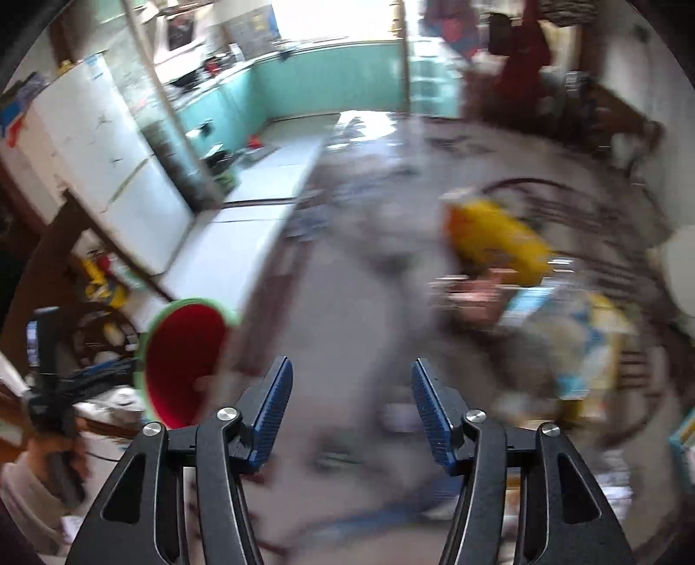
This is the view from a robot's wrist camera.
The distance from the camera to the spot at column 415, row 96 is 859 mm.
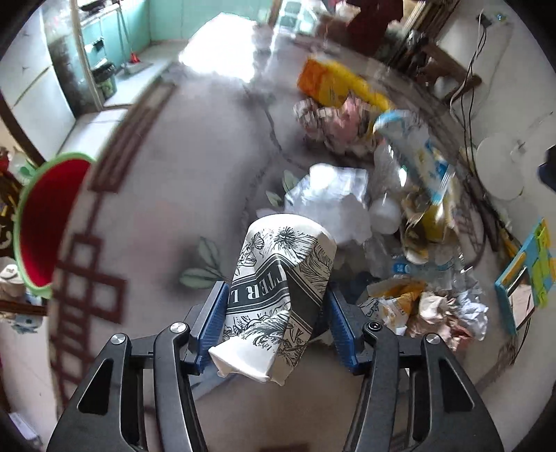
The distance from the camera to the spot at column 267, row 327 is 82 mm.
